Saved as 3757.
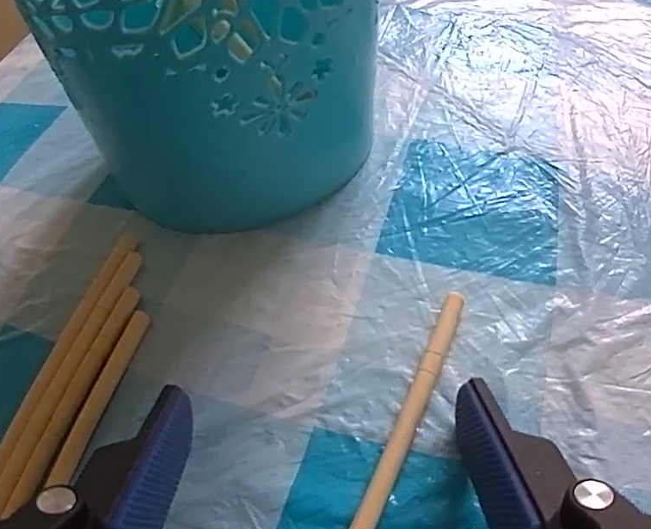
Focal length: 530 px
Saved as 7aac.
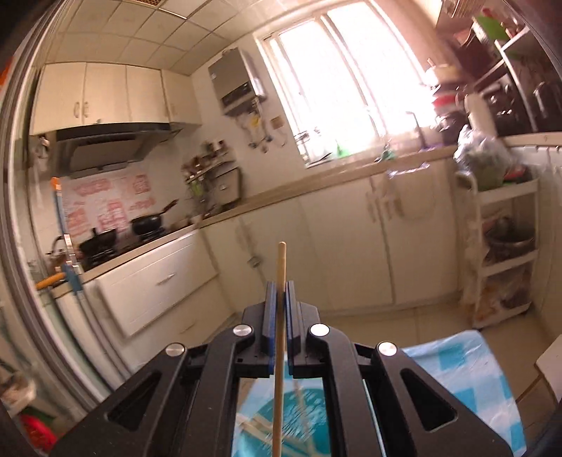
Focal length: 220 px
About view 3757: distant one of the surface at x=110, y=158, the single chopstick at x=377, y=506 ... The surface at x=110, y=158
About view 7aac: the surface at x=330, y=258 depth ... 42.1 in
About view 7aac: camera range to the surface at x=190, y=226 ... 51.8 in
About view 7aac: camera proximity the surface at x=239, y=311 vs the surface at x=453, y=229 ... The surface at x=453, y=229
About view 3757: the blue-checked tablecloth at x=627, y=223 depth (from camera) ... 6.1 in
